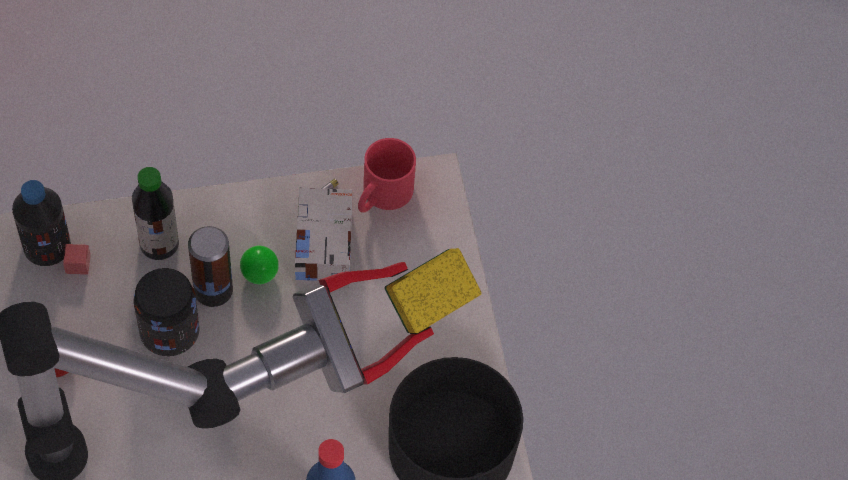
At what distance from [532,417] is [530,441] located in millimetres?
48

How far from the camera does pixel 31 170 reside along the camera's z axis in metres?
3.570

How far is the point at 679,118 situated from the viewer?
3.706 metres

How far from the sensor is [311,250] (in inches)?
96.45

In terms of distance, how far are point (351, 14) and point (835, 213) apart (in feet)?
3.495

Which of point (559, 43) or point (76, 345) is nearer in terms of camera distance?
point (76, 345)

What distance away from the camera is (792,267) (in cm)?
354.4

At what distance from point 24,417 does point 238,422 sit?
0.954 feet

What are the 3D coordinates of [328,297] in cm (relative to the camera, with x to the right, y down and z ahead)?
(-11.7, 7.0, 223.4)

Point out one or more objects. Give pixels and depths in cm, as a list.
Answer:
- box (322, 234): 246.3 cm
- jar (166, 312): 234.1 cm

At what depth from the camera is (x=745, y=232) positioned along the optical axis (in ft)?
11.741

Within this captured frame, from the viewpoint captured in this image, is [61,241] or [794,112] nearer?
[61,241]

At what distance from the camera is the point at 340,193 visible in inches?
98.29

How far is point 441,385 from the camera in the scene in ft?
7.894

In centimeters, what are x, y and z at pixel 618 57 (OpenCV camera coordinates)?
(40.2, -37.7, 377.4)

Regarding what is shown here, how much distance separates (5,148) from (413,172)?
53.11 inches

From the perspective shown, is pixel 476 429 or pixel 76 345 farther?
pixel 476 429

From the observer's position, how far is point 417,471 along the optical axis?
7.474 ft
